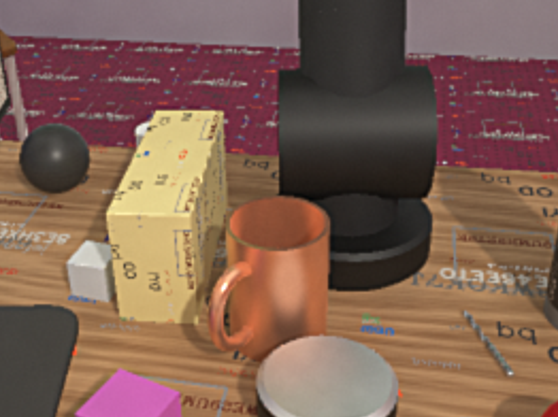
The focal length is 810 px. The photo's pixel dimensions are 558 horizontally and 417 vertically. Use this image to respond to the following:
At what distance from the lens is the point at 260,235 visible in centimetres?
58.1

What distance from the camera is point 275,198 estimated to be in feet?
1.864

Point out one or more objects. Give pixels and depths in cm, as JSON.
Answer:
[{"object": "can", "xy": [326, 401], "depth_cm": 48.2}, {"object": "box", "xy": [169, 218], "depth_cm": 55.0}]

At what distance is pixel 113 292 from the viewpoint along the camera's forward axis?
0.625m

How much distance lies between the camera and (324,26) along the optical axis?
0.580 meters

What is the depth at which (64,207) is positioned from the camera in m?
0.742

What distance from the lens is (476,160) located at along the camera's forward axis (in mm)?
2480

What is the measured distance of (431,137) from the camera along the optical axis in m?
0.582

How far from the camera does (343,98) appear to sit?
0.586 metres
